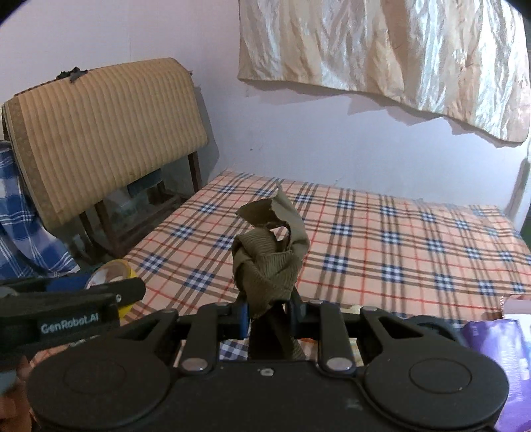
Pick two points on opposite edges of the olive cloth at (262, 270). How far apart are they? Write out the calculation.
Physical size ≈ 3.3 cm
Opposite edges: (233, 269), (298, 272)
Apparent size = √((298 − 233)² + (272 − 269)²) = 65 px
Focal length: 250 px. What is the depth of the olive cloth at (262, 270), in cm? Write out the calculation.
Depth = focal length × physical size ÷ apparent size = 250 × 3.3 ÷ 65 = 12.7 cm
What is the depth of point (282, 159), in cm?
108.7
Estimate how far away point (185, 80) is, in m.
0.83
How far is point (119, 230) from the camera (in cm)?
125.1
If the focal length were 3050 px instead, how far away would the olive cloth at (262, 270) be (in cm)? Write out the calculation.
Depth = focal length × physical size ÷ apparent size = 3050 × 3.3 ÷ 65 = 154.8 cm
